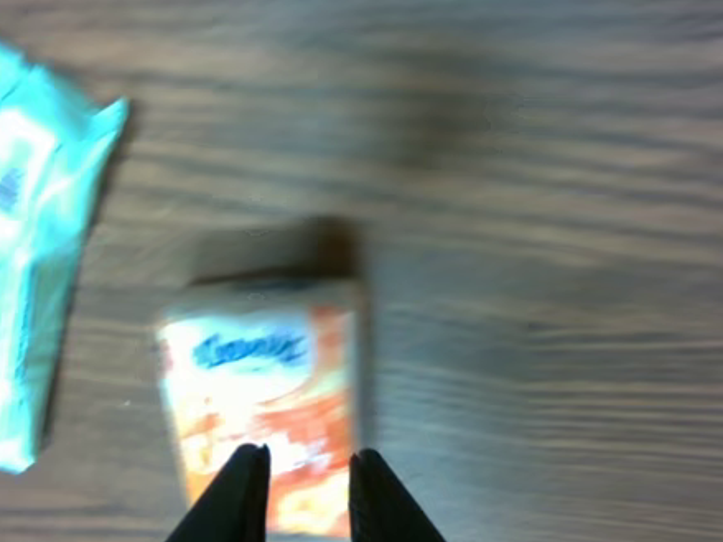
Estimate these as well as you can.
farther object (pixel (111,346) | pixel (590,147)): Pixel (111,346)
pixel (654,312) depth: 15.0cm
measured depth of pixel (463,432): 16.9cm
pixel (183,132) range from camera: 14.1cm
